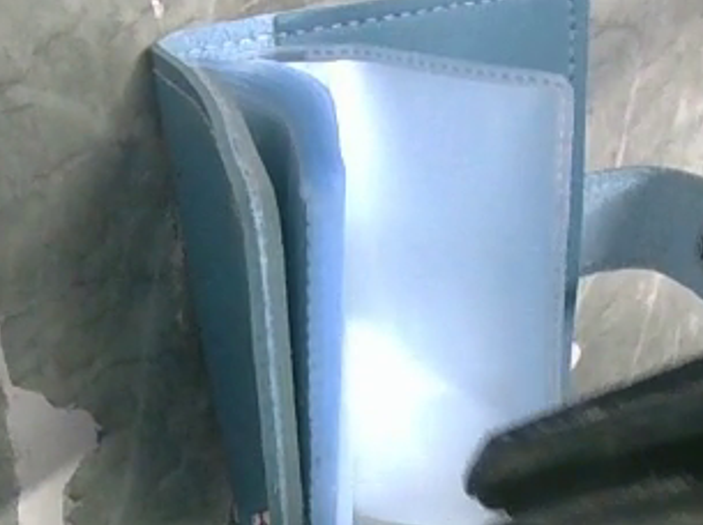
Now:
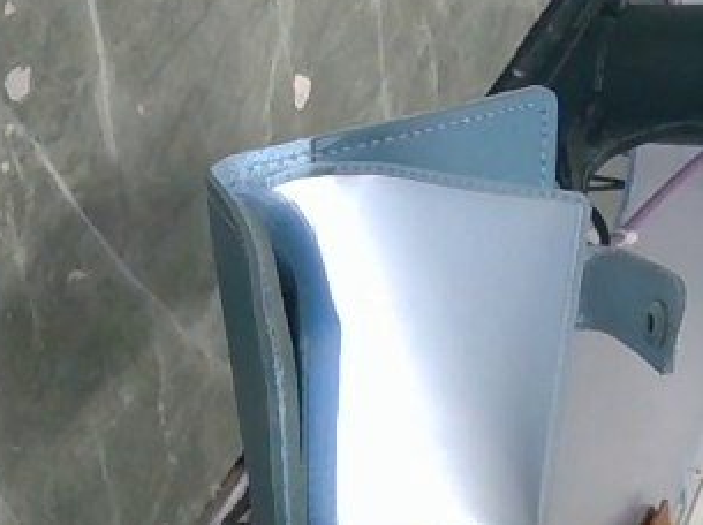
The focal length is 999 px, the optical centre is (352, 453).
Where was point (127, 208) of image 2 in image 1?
hidden
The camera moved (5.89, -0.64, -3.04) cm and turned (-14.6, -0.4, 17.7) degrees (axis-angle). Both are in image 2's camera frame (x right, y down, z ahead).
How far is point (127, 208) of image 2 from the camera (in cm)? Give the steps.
Match in image 1: hidden, so can't triangulate
Estimated depth ≈ 25.5 cm
